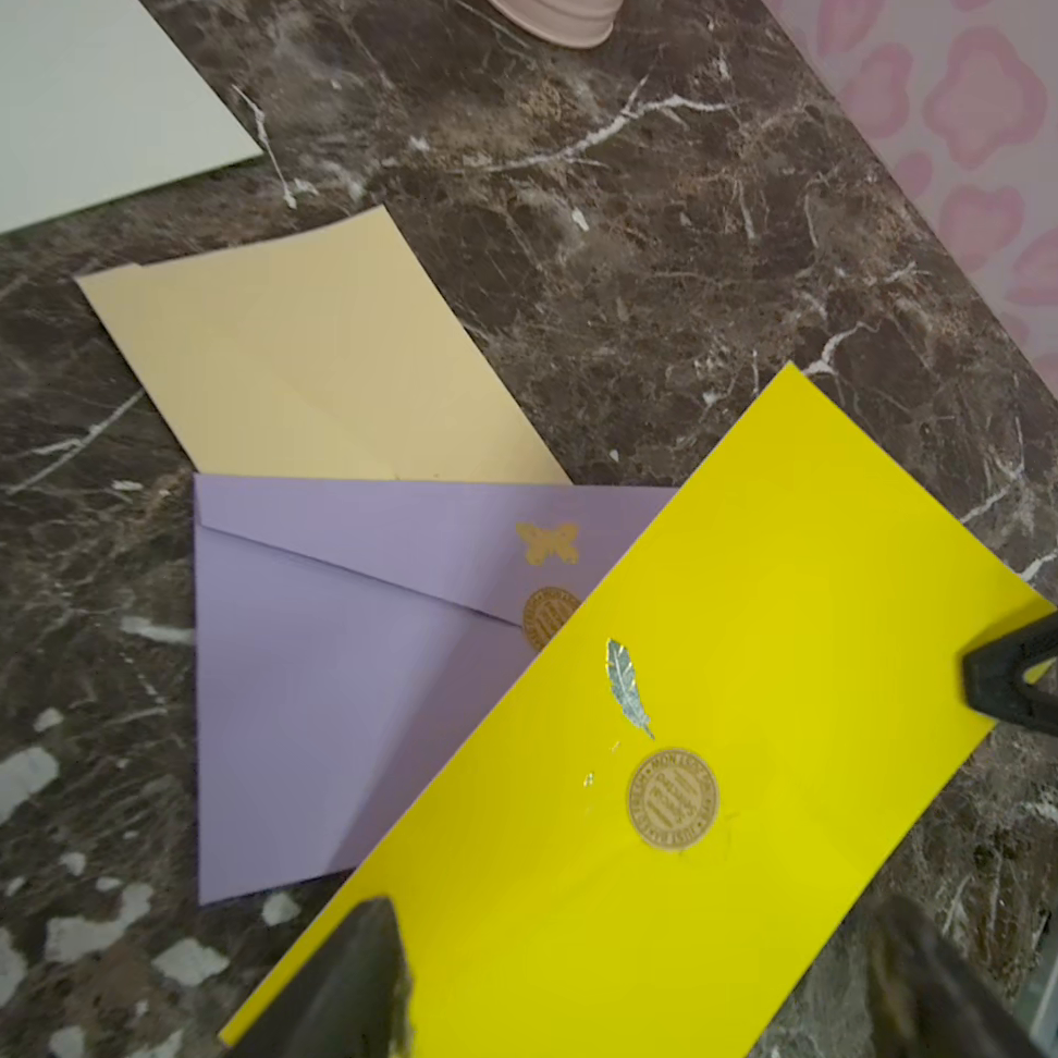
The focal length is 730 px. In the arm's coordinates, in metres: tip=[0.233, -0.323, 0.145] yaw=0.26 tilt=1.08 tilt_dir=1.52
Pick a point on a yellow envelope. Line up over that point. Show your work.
Yellow envelope: at (629, 863)
Spot straight below the gripper: (385, 954)
Gap right in the picture ≈ 0.053 m
Gap up in the picture ≈ 0.020 m
Picture right, in the arm's axes = (cos(yaw), sin(yaw)) = (cos(0.26), sin(0.26)) = (0.966, 0.257)
Picture up, in the arm's axes = (-sin(yaw), cos(yaw)) = (-0.257, 0.966)
Move = gap right × picture right + gap up × picture up = 0.053 × (0.966, 0.257) + 0.020 × (-0.257, 0.966) = (0.046, 0.033) m
Goal = tip + move = (0.233, -0.323) + (0.046, 0.033) = (0.279, -0.290) m
Length of the move = √(0.046² + 0.033²) = 0.057 m
Already lined up (within 0.02 m)? 0.057 ≥ 0.02, so no
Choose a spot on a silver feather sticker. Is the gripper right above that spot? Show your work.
Silver feather sticker: at (615, 650)
Spot straight below the gripper: (385, 954)
Gap right in the picture ≈ 0.039 m
Gap up in the picture ≈ 0.069 m
Picture right, in the arm's axes = (cos(yaw), sin(yaw)) = (cos(0.26), sin(0.26)) = (0.966, 0.257)
Picture up, in the arm's axes = (-sin(yaw), cos(yaw)) = (-0.257, 0.966)
Move = gap right × picture right + gap up × picture up = 0.039 × (0.966, 0.257) + 0.069 × (-0.257, 0.966) = (0.020, 0.077) m
Goal = tip + move = (0.233, -0.323) + (0.020, 0.077) = (0.253, -0.246) m
Length of the move = √(0.020² + 0.077²) = 0.080 m
Lined up (within 0.02 m)? 0.080 ≥ 0.02, so no
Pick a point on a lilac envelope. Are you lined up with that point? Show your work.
Lilac envelope: at (368, 587)
Spot straight below the gripper: (385, 954)
Gap right in the picture ≈ -0.021 m
Gap up in the picture ≈ 0.095 m
Picture right, in the arm's axes = (cos(yaw), sin(yaw)) = (cos(0.26), sin(0.26)) = (0.966, 0.257)
Picture up, in the arm's axes = (-sin(yaw), cos(yaw)) = (-0.257, 0.966)
Move = gap right × picture right + gap up × picture up = -0.021 × (0.966, 0.257) + 0.095 × (-0.257, 0.966) = (-0.045, 0.086) m
Goal = tip + move = (0.233, -0.323) + (-0.045, 0.086) = (0.188, -0.237) m
Length of the move = √((-0.045)² + 0.086²) = 0.097 m
Lined up (within 0.02 m)? 0.097 ≥ 0.02, so no
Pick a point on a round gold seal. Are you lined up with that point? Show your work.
Round gold seal: at (673, 796)
Spot straight below the gripper: (385, 954)
Gap right in the picture ≈ 0.061 m
Gap up in the picture ≈ 0.035 m
Picture right, in the arm's axes = (cos(yaw), sin(yaw)) = (cos(0.26), sin(0.26)) = (0.966, 0.257)
Picture up, in the arm's axes = (-sin(yaw), cos(yaw)) = (-0.257, 0.966)
Move = gap right × picture right + gap up × picture up = 0.061 × (0.966, 0.257) + 0.035 × (-0.257, 0.966) = (0.050, 0.049) m
Goal = tip + move = (0.233, -0.323) + (0.050, 0.049) = (0.283, -0.274) m
Length of the move = √(0.050² + 0.049²) = 0.070 m
Lined up (within 0.02 m)? 0.070 ≥ 0.02, so no
